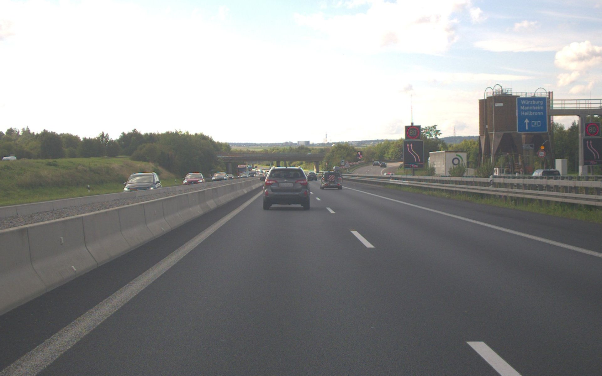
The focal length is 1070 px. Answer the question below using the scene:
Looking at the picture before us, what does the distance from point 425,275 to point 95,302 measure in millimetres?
5369

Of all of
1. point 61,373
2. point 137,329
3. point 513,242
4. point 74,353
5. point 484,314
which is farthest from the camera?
point 513,242

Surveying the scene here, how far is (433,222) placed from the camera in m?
30.7

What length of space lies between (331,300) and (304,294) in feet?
2.78

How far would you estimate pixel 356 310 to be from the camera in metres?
11.9

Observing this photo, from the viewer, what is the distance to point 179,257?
1876 centimetres

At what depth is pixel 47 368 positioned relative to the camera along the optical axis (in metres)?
8.31

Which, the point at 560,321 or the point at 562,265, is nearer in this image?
the point at 560,321

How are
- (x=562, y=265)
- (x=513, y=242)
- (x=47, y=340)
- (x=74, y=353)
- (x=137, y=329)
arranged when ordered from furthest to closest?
(x=513, y=242), (x=562, y=265), (x=137, y=329), (x=47, y=340), (x=74, y=353)

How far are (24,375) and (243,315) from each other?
380cm

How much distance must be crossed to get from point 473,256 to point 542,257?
119cm

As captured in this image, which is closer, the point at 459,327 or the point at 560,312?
the point at 459,327

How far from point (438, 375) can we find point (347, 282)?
6508 millimetres

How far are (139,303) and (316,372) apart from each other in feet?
15.3

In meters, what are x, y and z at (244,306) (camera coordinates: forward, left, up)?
(12.22, 0.62, -1.38)

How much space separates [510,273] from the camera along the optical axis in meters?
16.1

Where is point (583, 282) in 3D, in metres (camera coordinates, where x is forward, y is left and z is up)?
(14.25, -3.78, -1.30)

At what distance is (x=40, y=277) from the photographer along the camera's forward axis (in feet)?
42.2

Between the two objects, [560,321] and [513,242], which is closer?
[560,321]

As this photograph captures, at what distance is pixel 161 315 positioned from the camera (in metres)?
11.4

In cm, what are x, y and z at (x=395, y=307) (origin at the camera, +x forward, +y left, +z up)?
(1201, -108, -138)

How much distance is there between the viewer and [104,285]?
1423cm

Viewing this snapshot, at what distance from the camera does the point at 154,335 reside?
10.0 m
